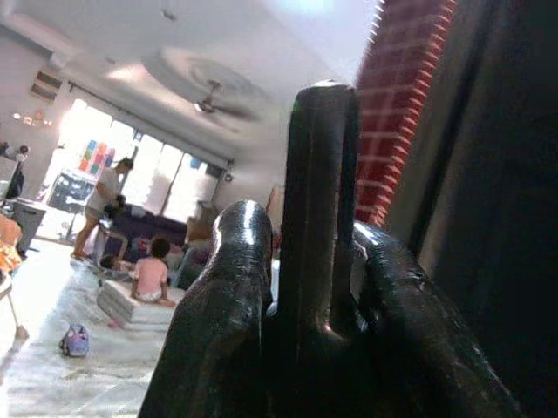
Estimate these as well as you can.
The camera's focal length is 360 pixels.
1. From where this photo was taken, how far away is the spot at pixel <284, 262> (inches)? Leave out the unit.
2.8
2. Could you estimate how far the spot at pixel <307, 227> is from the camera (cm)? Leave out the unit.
6.9
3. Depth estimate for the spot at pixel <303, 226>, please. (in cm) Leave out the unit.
6.9
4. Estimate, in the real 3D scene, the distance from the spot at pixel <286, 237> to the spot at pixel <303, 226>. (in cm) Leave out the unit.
0.5
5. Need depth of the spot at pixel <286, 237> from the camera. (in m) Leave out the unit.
0.072
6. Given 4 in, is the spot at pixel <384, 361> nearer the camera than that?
Yes.
